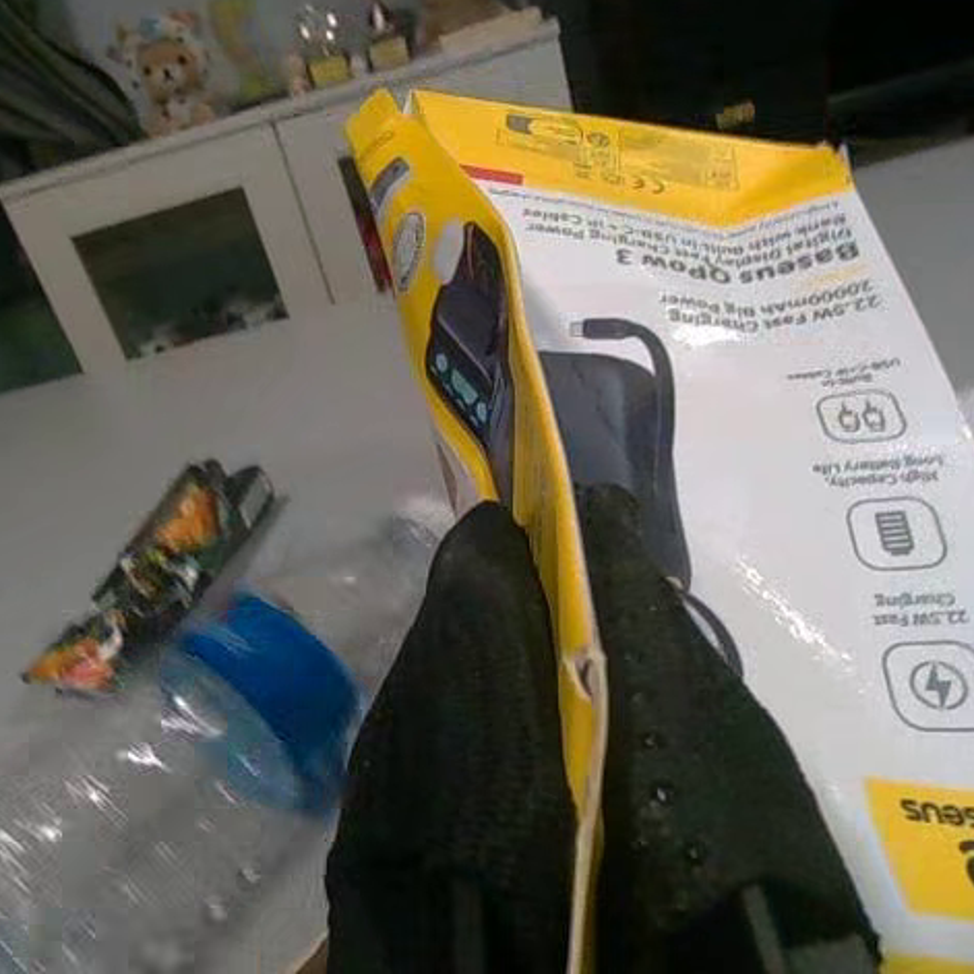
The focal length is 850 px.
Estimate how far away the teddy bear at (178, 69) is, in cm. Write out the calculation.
True size ≈ 12.0 cm
Endpoints: (131, 82), (207, 62)
Apparent size = √((207 - 131)² + (82 - 62)²) = 79 px
Distance from the camera = focal length · true size / apparent size = 850 · 12.0 / 79 = 129.1 cm
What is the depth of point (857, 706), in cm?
10.3
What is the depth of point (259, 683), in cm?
18.0
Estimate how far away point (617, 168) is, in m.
0.182
